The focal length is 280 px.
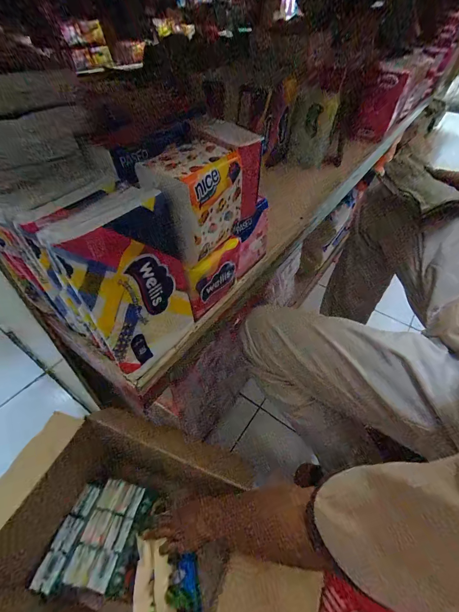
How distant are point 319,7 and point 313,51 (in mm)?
62

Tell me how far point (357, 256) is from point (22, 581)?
93.2 cm

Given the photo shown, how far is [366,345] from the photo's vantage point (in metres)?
0.41

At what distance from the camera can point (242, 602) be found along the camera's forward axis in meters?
0.53

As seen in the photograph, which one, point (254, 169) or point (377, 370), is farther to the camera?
point (377, 370)

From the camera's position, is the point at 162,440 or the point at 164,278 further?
the point at 162,440

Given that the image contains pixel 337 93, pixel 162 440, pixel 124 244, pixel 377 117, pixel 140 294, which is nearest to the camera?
pixel 124 244

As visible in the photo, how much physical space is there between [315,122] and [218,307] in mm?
607

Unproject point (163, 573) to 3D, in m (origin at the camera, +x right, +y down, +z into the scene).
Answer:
(-0.126, 0.515, 0.533)

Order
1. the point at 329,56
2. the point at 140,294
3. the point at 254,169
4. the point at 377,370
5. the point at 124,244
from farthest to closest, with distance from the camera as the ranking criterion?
the point at 329,56, the point at 377,370, the point at 254,169, the point at 140,294, the point at 124,244

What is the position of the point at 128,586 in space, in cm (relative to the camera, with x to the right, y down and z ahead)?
(-19.0, 52.6, 52.1)

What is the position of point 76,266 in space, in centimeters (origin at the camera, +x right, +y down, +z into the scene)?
(-12.0, -3.1, 21.7)

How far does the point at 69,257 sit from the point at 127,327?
95 mm

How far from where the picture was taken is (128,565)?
1.738 ft

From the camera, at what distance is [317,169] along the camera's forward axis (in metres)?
0.82

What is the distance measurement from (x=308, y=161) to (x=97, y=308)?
76.2 cm

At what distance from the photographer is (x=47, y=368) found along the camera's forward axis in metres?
0.88

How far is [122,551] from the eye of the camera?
526 mm

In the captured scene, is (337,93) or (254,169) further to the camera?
(337,93)

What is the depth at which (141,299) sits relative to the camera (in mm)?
282

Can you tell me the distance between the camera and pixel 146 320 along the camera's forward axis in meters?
0.30

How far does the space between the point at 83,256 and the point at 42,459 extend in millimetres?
523

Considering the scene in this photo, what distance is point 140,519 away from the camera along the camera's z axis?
1.866ft
